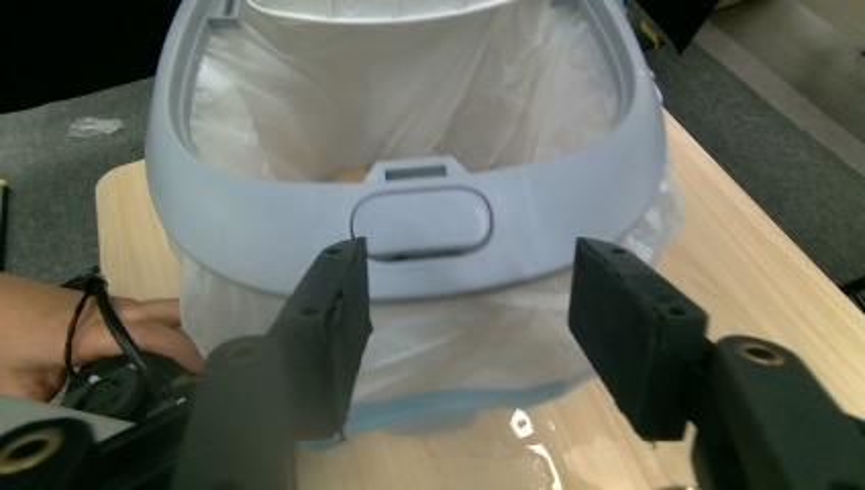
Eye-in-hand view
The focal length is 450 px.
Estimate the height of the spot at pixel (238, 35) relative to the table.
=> It's 9.1 inches up.
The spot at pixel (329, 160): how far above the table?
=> It's 4.6 inches up.
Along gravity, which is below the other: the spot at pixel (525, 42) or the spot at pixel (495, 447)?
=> It's the spot at pixel (495, 447).
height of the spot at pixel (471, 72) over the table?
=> Its height is 6.9 inches.
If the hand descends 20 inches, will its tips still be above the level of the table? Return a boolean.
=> false
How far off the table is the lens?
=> It's 14.2 inches up.
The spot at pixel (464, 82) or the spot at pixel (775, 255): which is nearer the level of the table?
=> The spot at pixel (775, 255) is lower.
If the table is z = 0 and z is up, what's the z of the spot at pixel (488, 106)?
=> It's 6.0 inches up.
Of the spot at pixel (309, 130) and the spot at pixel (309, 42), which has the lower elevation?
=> The spot at pixel (309, 130) is lower.
